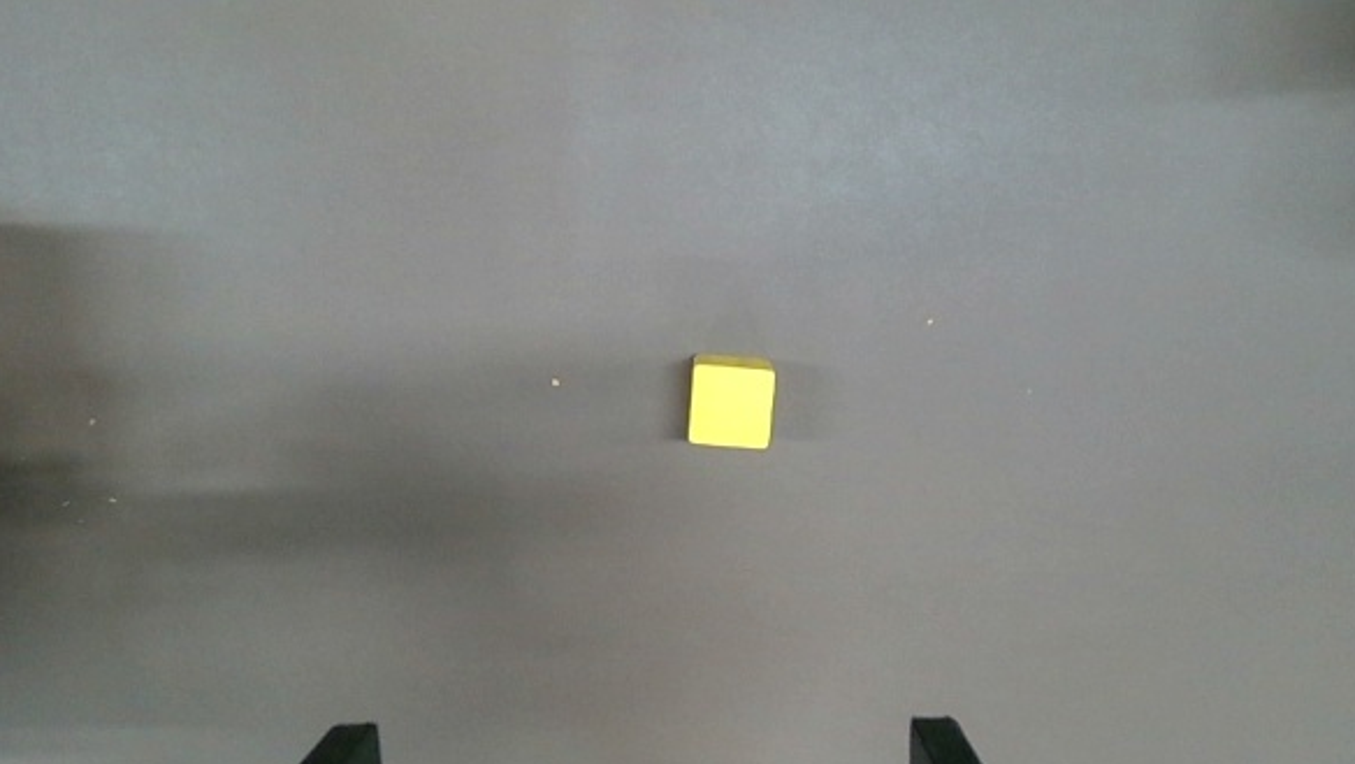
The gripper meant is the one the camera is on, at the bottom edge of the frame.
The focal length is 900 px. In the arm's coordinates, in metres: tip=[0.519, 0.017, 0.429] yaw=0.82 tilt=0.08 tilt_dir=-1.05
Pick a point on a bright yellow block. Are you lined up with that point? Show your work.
Bright yellow block: pixel (729, 388)
Where the gripper would land: (695, 389)
Gap right in the picture: about 0.021 m
Gap up in the picture: about 0.000 m
Picture right, in the arm's axes = (cos(yaw), sin(yaw)) = (cos(0.82), sin(0.82)) = (0.682, 0.731)
Picture up, in the arm's axes = (-sin(yaw), cos(yaw)) = (-0.731, 0.682)
Move = gap right * picture right + gap up * picture up = 0.021 * (0.682, 0.731) + 0.000 * (-0.731, 0.682) = (0.014, 0.015) m
Goal = tip + move = (0.519, 0.017) + (0.014, 0.015) = (0.533, 0.032) m
Length of the move = sqrt(0.014^2 + 0.015^2) = 0.021 m
Lined up (within 0.02 m)? 0.021 >= 0.02, so no
